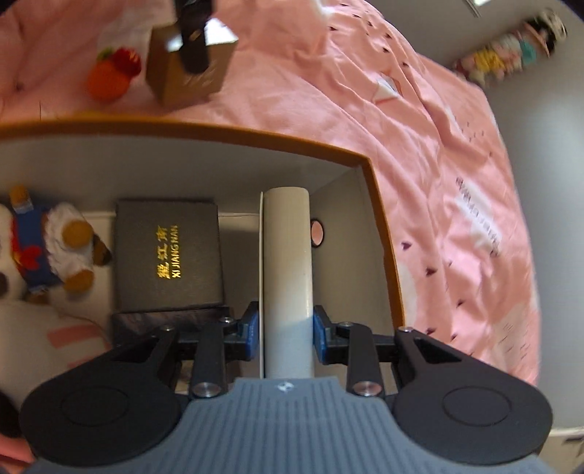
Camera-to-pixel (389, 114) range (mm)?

371 mm.

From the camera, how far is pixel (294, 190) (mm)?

136 mm.

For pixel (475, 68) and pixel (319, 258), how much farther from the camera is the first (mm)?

988 mm.

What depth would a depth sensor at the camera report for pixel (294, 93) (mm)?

267 mm.

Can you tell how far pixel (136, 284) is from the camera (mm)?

154 mm.

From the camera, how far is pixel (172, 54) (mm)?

141 mm.

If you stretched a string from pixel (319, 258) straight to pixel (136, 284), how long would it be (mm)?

135 mm.

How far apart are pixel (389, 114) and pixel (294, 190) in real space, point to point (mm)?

333 mm.

